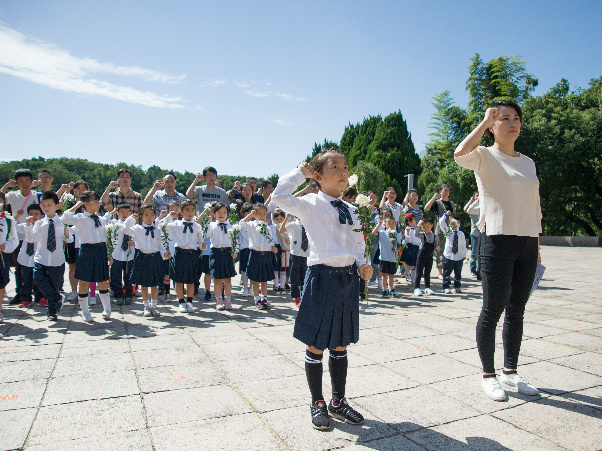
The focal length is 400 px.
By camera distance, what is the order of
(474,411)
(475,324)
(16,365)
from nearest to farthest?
(474,411), (16,365), (475,324)

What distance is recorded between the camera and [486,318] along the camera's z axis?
119 inches

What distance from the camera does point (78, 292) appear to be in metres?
6.45

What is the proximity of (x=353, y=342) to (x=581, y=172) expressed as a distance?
27.0 meters

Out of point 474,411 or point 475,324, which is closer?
point 474,411

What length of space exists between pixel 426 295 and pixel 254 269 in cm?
344

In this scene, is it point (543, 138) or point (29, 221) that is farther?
point (543, 138)

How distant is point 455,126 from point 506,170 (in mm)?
32640

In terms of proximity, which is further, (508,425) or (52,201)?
(52,201)

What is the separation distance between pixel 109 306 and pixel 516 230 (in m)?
5.25

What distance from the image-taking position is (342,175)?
2724mm

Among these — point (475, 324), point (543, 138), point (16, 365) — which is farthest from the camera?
point (543, 138)

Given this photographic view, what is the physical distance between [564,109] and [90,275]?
2778 centimetres

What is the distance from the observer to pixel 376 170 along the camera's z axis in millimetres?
35278

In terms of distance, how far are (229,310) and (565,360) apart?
4.49 m

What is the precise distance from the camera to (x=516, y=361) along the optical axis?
3128 millimetres

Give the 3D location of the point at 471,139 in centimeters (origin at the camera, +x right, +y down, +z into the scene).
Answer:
(127, -64, 294)

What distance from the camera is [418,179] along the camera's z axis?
35.3m

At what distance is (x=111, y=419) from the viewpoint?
2.65 m

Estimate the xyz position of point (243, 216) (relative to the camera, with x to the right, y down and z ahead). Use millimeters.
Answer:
(-1158, -178, 8028)

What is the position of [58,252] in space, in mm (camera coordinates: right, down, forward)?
(-3332, 375, 5506)

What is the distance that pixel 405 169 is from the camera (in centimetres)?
4043

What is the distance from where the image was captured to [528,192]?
2.96m
